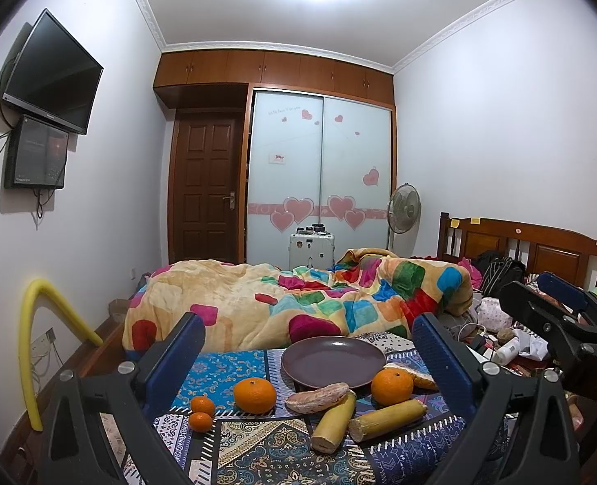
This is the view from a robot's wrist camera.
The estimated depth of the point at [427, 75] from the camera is 1.695m.
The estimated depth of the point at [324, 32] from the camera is 1.723m.
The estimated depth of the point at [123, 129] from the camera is 1.490m.
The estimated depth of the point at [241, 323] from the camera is 0.687m.
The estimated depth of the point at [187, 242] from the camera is 2.722m.
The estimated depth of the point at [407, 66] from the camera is 1.959m.
